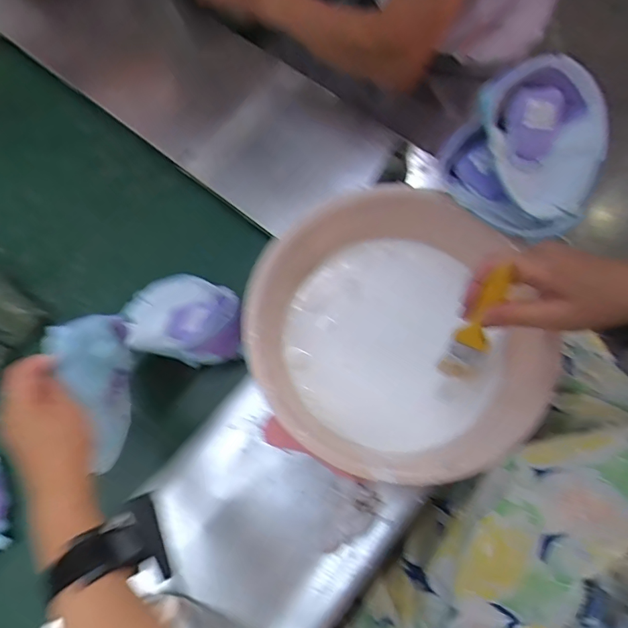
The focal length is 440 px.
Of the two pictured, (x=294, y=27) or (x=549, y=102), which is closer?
(x=549, y=102)

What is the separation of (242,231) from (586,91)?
47.0 centimetres

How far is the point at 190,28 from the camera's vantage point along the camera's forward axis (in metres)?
0.823

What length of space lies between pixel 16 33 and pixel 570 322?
107.1 cm

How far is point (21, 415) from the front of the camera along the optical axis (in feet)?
1.248

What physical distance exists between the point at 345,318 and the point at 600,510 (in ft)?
1.068

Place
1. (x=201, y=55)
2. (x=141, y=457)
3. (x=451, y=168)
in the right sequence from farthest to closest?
1. (x=201, y=55)
2. (x=141, y=457)
3. (x=451, y=168)

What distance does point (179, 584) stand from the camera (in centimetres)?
49.9

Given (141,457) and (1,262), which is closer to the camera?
(141,457)

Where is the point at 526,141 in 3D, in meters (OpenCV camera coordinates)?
(0.216, -0.175, 0.452)

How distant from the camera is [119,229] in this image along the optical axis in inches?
28.05

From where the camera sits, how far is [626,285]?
33.1 centimetres

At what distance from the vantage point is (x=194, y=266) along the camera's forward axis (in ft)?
2.338

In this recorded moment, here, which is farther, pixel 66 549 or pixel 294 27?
pixel 294 27

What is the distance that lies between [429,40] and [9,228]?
2.362 feet

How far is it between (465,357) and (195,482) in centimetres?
34.9

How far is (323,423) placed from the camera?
1.621 ft

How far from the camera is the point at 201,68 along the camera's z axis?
87.7cm

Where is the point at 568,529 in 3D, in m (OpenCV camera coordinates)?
(0.156, 0.132, 0.272)

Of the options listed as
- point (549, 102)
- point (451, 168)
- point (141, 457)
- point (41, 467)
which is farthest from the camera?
point (141, 457)

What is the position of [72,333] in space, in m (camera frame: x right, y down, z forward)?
(-0.245, 0.020, 0.452)

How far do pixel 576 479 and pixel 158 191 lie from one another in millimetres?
667

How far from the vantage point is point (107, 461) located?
0.487 m
